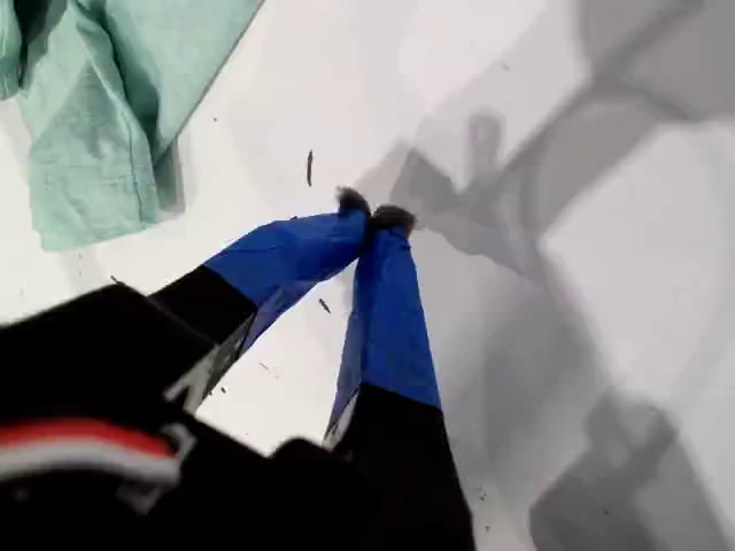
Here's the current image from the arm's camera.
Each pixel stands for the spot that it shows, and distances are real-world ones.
What is the Euclidean distance between point (x=133, y=127) and point (x=418, y=218)?
Close to 12.2cm.
How far into the scene is point (x=115, y=211), counting from the camera?
23.6cm from the camera.
Please compute the straight-line distance between point (x=165, y=127) and point (x=99, y=49).
I get 3.6cm.
From the camera's point of view, which is nearer: point (x=165, y=127) or point (x=343, y=188)?
Going with point (x=343, y=188).
camera to point (x=133, y=127) distance pls
I'd say 21.6cm.
Camera-to-point (x=418, y=218) range?
16.6cm.
Tell me the distance from the viewpoint to point (x=99, y=49).
Point (x=99, y=49) sits about 21.3cm away.
Point (x=115, y=211) and point (x=343, y=188): distance?
approx 11.3cm
